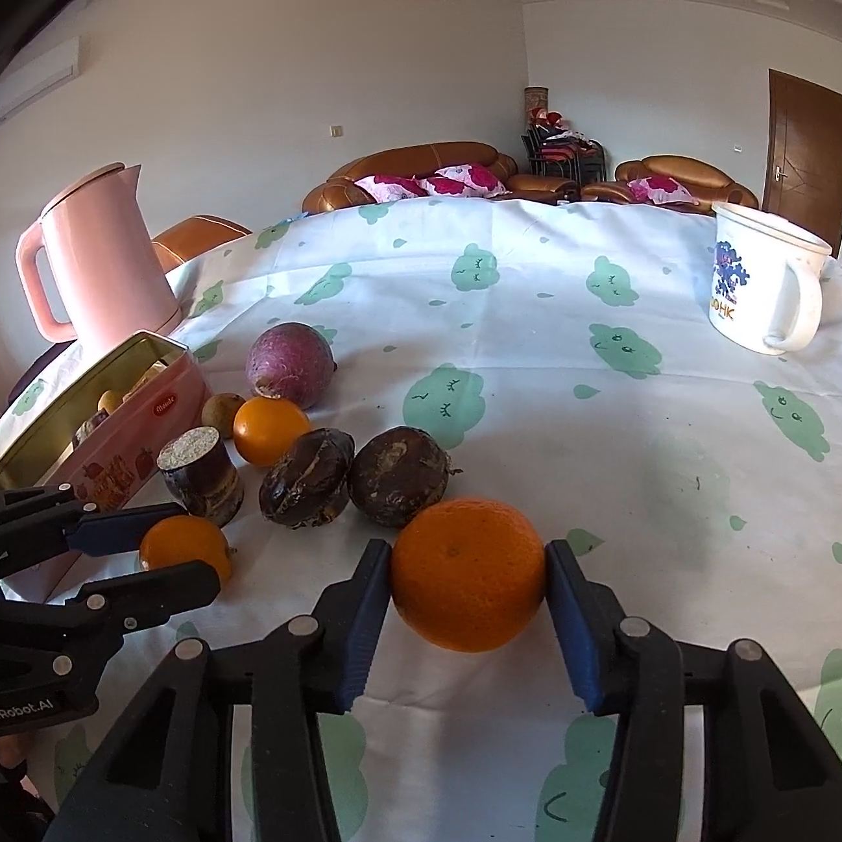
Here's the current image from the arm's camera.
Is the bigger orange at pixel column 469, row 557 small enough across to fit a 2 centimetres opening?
no
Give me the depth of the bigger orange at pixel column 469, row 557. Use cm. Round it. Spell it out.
ten centimetres
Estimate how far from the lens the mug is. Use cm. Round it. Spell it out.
twenty centimetres
